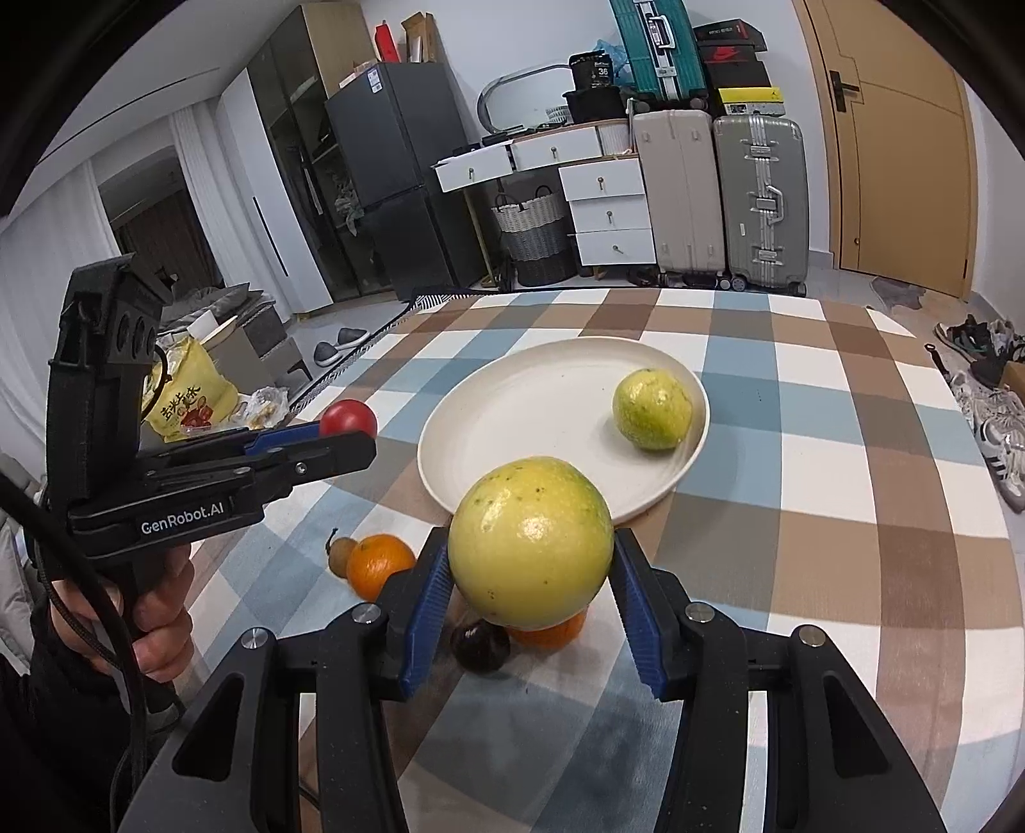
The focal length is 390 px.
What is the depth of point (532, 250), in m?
2.211
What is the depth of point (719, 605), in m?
0.196
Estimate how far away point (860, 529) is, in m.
0.194
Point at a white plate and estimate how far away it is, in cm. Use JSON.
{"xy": [546, 397], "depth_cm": 38.2}
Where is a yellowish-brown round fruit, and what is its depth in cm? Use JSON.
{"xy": [532, 530], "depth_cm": 10.2}
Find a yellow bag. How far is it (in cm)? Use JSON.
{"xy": [197, 397], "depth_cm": 84.1}
